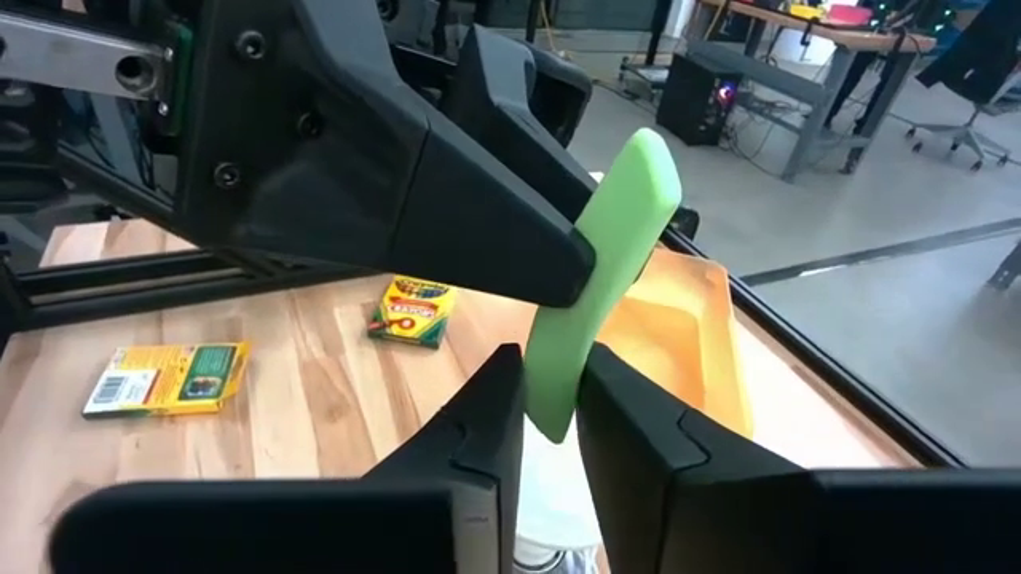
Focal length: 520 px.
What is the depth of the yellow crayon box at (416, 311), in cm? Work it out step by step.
Physical span ≈ 7.2 cm
Opposite edges: (379, 304), (447, 318)
Span in the image = √((447 - 379)² + (318 - 304)²) = 69 px
Distance from the camera = focal length × physical span / span in the image = 520 × 7.2 / 69 = 54.3 cm
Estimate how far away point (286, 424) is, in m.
0.422
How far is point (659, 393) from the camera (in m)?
0.082
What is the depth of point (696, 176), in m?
3.068
